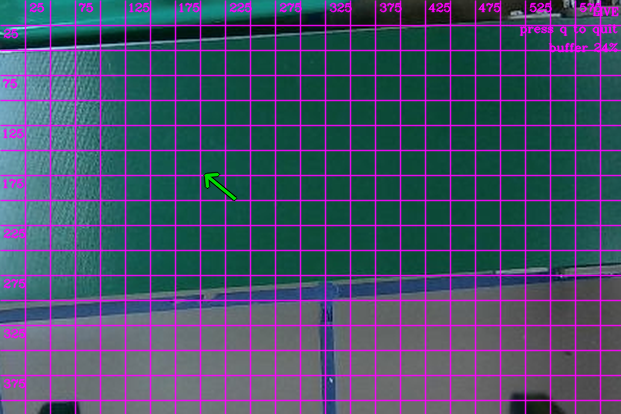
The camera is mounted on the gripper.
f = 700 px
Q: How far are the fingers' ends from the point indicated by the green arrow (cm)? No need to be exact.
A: approx. 26 cm
